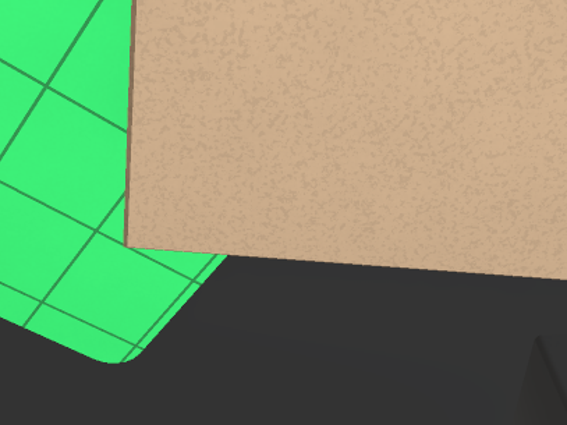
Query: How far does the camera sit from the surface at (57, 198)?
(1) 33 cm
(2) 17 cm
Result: (2)
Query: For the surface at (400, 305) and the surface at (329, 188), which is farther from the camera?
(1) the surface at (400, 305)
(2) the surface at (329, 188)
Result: (1)
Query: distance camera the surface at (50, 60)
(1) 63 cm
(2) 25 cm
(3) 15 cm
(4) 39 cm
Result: (3)
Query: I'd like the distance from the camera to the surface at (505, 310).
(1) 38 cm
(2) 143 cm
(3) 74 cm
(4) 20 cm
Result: (4)
